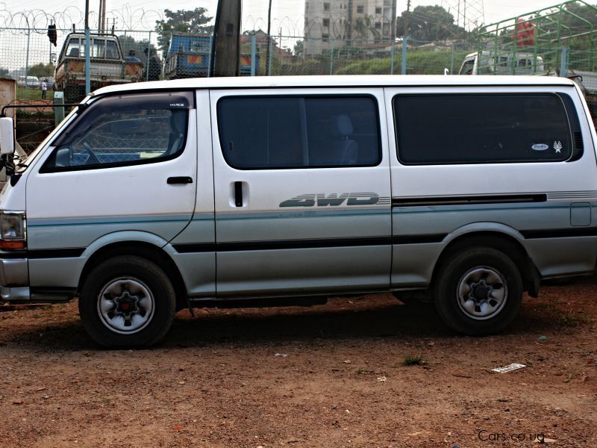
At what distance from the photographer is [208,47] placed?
18359 mm

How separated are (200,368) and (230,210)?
1257 millimetres

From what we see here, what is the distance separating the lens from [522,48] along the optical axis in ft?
56.9

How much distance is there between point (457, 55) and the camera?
17953mm

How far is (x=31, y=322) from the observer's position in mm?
7457

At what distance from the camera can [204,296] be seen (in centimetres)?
624

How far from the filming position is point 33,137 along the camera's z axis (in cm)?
1427

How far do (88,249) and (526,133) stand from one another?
3688mm

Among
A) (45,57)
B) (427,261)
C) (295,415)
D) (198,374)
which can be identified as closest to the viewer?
(295,415)

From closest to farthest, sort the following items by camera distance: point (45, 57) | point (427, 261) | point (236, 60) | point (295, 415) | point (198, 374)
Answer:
point (295, 415), point (198, 374), point (427, 261), point (236, 60), point (45, 57)

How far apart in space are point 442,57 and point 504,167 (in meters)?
12.2

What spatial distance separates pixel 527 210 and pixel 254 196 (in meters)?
2.27

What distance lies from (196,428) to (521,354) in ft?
9.34

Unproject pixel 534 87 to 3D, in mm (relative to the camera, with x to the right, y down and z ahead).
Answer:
(1996, -1151, 6672)

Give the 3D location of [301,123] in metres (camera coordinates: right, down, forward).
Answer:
(0.02, -0.80, 6.31)

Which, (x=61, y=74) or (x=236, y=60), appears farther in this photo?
(x=61, y=74)

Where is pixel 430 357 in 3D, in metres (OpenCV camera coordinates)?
(1.00, 1.01, 5.99)

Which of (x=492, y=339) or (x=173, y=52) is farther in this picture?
(x=173, y=52)

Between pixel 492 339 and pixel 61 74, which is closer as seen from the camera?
pixel 492 339

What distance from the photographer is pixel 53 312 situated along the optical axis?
7.90 m

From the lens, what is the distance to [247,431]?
4.29 meters

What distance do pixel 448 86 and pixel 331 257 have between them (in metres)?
1.73

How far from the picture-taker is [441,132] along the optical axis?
6523 mm
